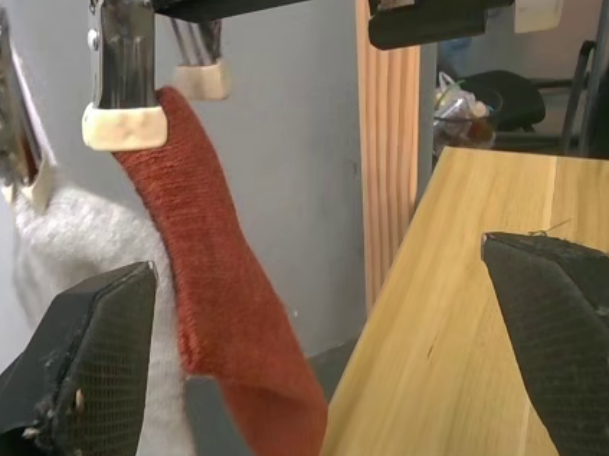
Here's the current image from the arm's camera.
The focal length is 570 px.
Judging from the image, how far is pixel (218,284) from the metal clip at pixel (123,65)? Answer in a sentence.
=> A straight line from pixel (218,284) to the metal clip at pixel (123,65) would be 6.5cm long.
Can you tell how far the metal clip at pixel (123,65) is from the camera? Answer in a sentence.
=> The camera depth at the metal clip at pixel (123,65) is 13.9cm.
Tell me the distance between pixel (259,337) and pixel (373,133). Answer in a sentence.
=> The estimated distance from pixel (373,133) to pixel (259,337) is 39.1cm.
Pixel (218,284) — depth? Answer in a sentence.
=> Pixel (218,284) appears at a camera distance of 16.6cm.
